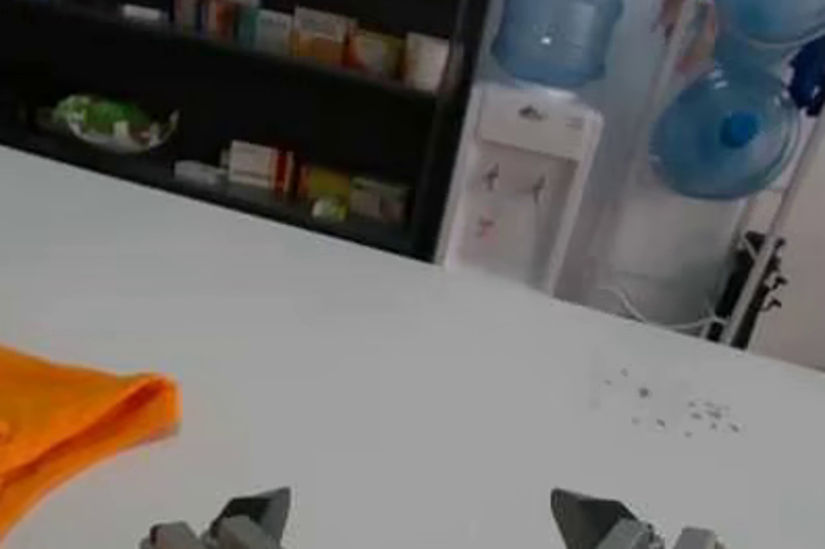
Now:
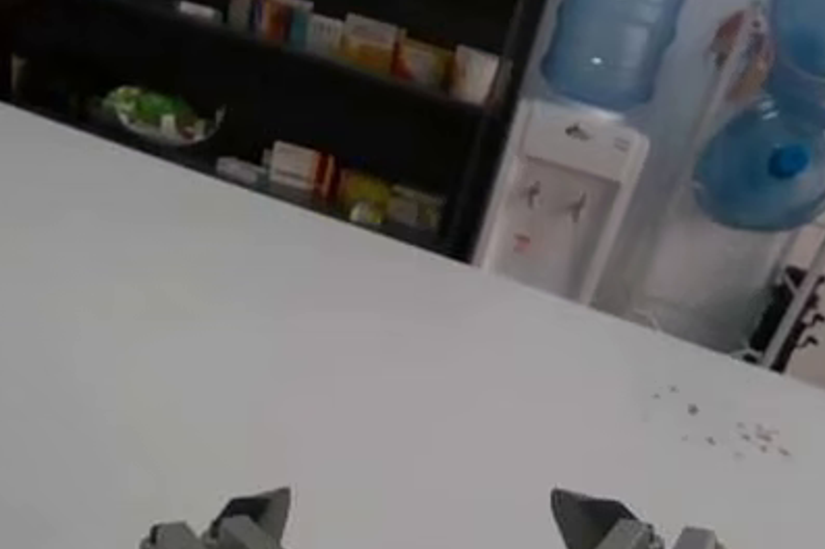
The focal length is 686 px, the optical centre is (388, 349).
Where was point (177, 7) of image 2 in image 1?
[121, 11]
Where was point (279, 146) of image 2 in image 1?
[236, 146]
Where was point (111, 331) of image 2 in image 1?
[59, 361]
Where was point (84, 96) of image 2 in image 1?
[33, 108]
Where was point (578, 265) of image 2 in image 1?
[543, 245]
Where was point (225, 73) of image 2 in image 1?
[176, 75]
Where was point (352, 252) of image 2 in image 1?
[311, 255]
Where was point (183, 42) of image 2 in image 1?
[130, 46]
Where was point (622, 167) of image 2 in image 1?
[578, 145]
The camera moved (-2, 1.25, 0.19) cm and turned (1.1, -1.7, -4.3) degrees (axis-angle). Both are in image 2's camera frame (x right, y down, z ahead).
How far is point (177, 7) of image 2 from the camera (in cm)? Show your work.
In image 1: (121, 11)
Lens distortion: small
Corrected for the turn = (121, 11) rotated by (-1.1, 1.7, 4.3) degrees = (171, 13)
Parallax in x = 171 - 177 = -6 px, too small to triangulate
Depth by eye ≈ 190.1 cm
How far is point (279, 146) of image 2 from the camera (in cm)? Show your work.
In image 1: (236, 146)
Lens distortion: small
Corrected for the turn = (236, 146) rotated by (-1.1, 1.7, 4.3) degrees = (273, 151)
Parallax in x = 273 - 279 = -6 px, too small to triangulate
Depth by eye ≈ 197.0 cm
